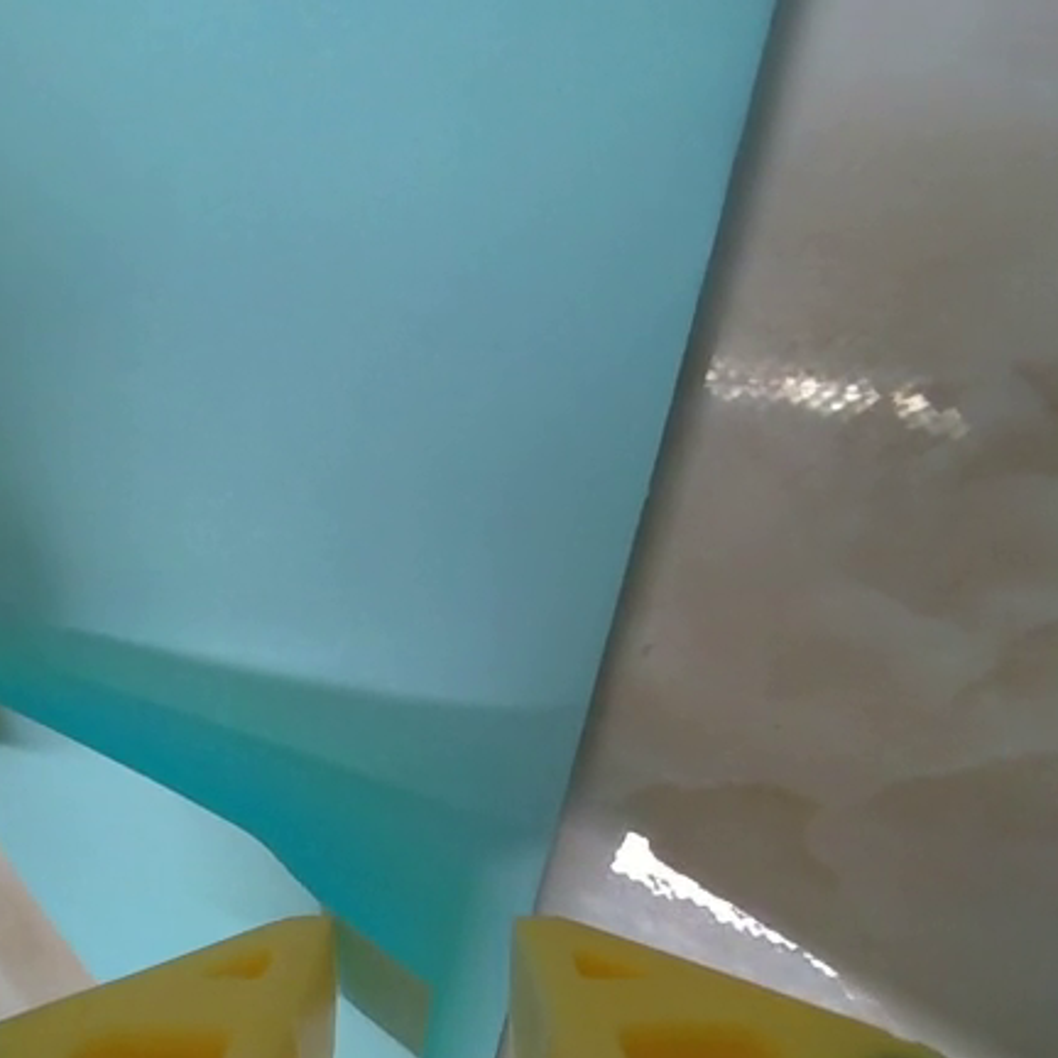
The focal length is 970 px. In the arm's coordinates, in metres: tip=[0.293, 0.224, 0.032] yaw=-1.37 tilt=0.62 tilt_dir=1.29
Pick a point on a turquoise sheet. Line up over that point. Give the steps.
Turquoise sheet: at (253, 324)
Going straight down, the gripper lands at: (531, 870)
Gap right in the image: about -0.034 m
Gap up in the image: about 0.063 m
Image right, in the arm's axes = (cos(yaw), sin(yaw)) = (cos(-1.37), sin(-1.37)) = (0.199, -0.980)
Image up, in the arm's axes = (-sin(yaw), cos(yaw)) = (0.980, 0.199)
Move = gap right * image right + gap up * image up = -0.034 * (0.199, -0.980) + 0.063 * (0.980, 0.199) = (0.055, 0.046) m
New position = tip + move = (0.293, 0.224) + (0.055, 0.046) = (0.348, 0.270) m
Distance to move = sqrt(0.055^2 + 0.046^2) = 0.072 m
Already lined up (within 0.02 m)? 0.072 >= 0.02, so no
